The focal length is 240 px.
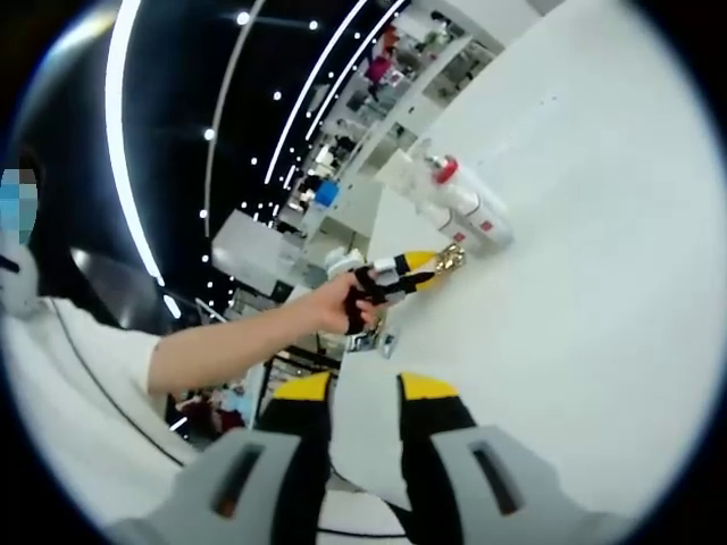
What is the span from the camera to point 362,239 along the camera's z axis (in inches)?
143.83

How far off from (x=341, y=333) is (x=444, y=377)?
0.167m

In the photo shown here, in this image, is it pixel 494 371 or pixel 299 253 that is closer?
pixel 494 371

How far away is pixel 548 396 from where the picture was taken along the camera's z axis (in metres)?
0.146

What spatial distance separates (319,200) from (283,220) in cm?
231.6

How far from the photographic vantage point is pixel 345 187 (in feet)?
9.174

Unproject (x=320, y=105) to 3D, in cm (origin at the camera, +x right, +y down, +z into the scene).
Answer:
(-111.2, -414.5, 488.3)

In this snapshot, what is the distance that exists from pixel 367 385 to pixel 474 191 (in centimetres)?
38.9

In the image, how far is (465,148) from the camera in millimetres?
504

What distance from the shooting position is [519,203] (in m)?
0.285

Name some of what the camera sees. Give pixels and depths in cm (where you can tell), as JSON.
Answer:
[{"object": "table", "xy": [591, 284]}, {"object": "red cap", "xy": [446, 170], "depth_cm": 26.2}, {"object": "clear box", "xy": [400, 173]}, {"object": "sachet", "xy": [452, 258], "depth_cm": 36.8}]

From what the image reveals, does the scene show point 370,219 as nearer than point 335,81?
Yes

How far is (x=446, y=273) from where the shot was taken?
0.378 meters

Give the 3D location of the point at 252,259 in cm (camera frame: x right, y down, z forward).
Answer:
(-216.0, -19.1, 422.3)

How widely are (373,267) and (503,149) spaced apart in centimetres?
34.4

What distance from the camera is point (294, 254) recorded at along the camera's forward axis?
4046 millimetres

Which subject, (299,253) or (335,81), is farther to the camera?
(335,81)

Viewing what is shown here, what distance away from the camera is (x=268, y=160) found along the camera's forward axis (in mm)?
4701
